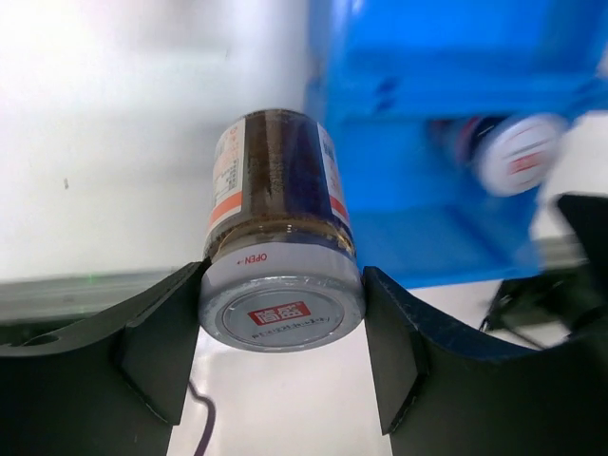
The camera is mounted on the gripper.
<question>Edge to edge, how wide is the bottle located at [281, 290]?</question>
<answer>About 5.3 centimetres</answer>
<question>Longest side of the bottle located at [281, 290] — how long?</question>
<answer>About 10.5 centimetres</answer>
